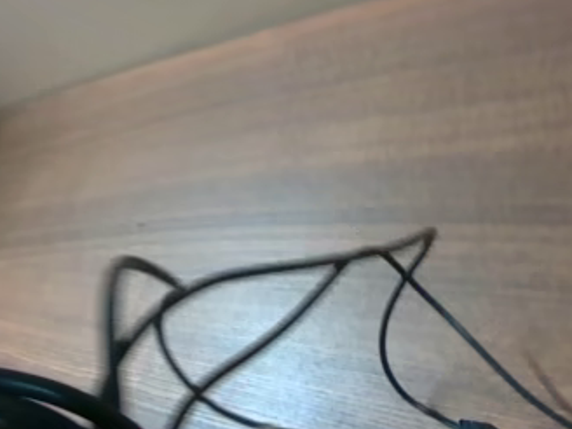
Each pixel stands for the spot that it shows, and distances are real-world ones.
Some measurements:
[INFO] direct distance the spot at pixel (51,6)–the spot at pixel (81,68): 4.1 inches
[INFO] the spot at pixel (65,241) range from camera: 23.4 inches
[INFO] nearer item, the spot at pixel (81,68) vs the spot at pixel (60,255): the spot at pixel (60,255)
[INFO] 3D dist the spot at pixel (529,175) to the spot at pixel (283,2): 12.8 inches
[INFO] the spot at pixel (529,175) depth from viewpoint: 13.4 inches
